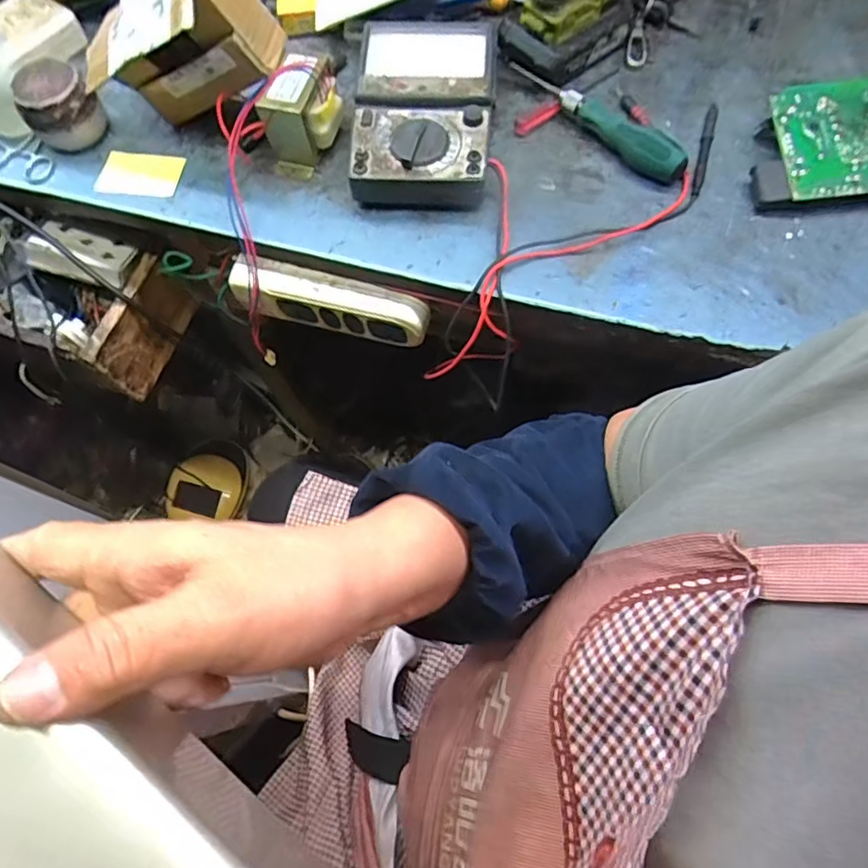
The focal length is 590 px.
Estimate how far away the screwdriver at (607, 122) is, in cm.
49.3
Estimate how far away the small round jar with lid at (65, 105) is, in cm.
50.7
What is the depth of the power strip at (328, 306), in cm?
51.2
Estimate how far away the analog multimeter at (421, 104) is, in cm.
48.6
